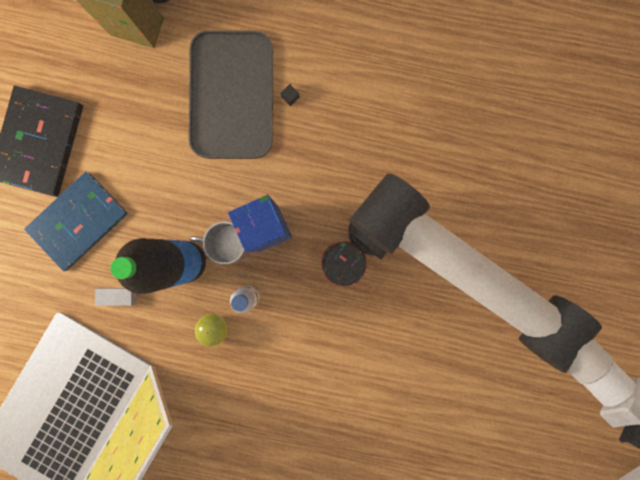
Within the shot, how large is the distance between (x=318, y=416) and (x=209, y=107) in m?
0.678

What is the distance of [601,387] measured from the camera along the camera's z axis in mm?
647

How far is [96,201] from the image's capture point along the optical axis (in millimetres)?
940

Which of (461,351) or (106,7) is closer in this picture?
(106,7)

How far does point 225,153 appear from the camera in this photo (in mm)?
955

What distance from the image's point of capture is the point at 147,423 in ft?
2.706

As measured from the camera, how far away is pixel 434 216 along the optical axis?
3.143 ft

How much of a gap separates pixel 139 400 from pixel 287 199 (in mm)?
492

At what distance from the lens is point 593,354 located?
0.645m

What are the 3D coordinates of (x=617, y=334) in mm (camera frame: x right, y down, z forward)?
(618, 196, 956)

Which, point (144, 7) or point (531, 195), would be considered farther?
point (531, 195)

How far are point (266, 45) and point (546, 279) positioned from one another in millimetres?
760

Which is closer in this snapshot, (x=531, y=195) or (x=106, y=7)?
(x=106, y=7)

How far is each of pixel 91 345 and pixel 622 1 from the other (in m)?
1.316

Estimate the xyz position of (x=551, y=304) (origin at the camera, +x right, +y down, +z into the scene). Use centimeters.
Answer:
(33.3, 9.3, 66.1)

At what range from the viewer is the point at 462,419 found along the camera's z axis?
0.951 meters

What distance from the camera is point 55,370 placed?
935 mm
